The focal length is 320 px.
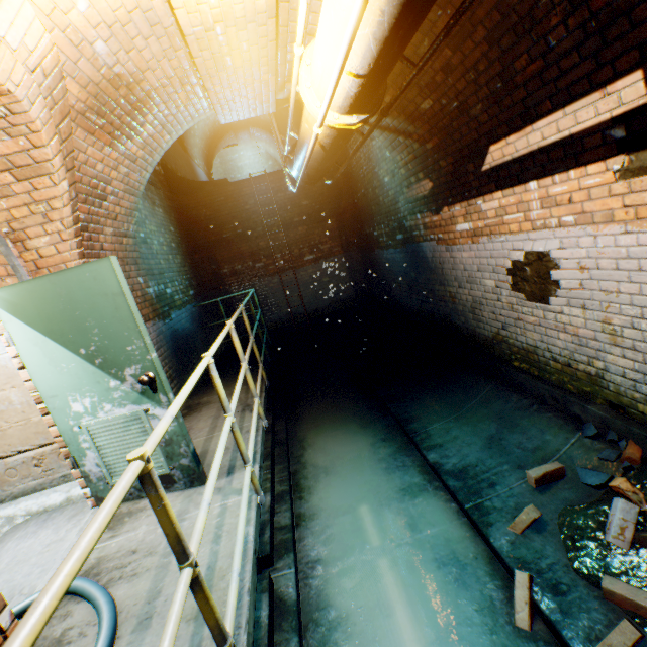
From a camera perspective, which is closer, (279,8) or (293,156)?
(279,8)

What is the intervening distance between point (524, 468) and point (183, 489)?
3.27 meters

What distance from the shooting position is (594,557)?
225 cm

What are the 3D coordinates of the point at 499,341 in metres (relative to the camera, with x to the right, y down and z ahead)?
(2.31, 0.23, 4.23)

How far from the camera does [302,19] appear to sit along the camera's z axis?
1880 mm

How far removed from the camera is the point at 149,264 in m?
5.54

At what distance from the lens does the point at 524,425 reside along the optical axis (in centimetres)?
354

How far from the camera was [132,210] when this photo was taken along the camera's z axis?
4430mm

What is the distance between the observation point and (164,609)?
192 centimetres

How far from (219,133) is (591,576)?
20.2 metres

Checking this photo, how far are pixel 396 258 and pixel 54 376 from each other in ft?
19.7

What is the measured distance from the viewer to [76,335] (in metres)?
2.62

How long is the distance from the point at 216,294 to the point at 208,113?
17.7 feet

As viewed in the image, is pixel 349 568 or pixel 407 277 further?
pixel 407 277

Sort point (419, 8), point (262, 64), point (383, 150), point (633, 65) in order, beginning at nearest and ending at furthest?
point (419, 8), point (633, 65), point (262, 64), point (383, 150)

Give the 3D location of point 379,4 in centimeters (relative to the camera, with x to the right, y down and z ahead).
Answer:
(22, -125, 127)

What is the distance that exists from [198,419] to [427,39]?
4838 millimetres

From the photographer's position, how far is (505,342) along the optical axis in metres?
4.11

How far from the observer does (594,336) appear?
9.35 feet

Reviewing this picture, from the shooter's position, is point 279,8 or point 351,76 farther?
point 279,8

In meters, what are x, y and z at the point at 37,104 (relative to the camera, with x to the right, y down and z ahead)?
(-1.96, -1.51, 2.22)

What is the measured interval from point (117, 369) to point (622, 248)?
4.04 meters

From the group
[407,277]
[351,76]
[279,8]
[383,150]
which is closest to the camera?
[351,76]
